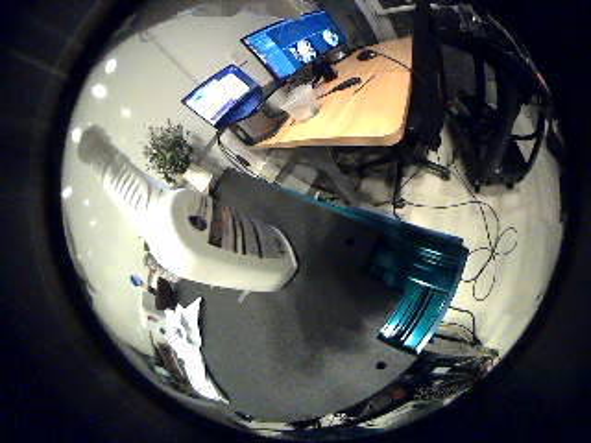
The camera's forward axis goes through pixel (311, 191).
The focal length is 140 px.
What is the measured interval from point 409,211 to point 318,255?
93.8 cm

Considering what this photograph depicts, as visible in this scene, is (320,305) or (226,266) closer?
(226,266)

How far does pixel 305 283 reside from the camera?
0.449 ft

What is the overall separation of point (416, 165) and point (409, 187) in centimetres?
17.3

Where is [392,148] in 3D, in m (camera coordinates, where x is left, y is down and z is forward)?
(-0.446, -0.220, 0.711)

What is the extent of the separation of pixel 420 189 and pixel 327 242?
100.6 cm

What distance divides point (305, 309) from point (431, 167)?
1.05 metres

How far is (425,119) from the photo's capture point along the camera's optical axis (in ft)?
1.12

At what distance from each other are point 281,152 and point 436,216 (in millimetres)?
1136

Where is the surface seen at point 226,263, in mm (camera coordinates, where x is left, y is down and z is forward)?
(64, 55, 83)

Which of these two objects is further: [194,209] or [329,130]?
[329,130]

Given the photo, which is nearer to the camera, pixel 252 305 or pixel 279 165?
pixel 252 305

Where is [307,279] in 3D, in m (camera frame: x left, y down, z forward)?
(0.007, 0.104, 0.138)

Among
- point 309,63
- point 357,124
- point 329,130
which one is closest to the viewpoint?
point 357,124

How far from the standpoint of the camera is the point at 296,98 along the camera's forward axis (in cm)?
32.5

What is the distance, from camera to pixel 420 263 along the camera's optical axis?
0.10 m

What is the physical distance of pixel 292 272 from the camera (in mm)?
140

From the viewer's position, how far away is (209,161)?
65.3 cm

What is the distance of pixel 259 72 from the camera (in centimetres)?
70.4

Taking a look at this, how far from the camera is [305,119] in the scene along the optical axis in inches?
15.34

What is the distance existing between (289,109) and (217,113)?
0.41 m

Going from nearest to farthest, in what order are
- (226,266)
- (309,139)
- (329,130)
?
(226,266) < (329,130) < (309,139)

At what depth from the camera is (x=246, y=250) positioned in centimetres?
10.6
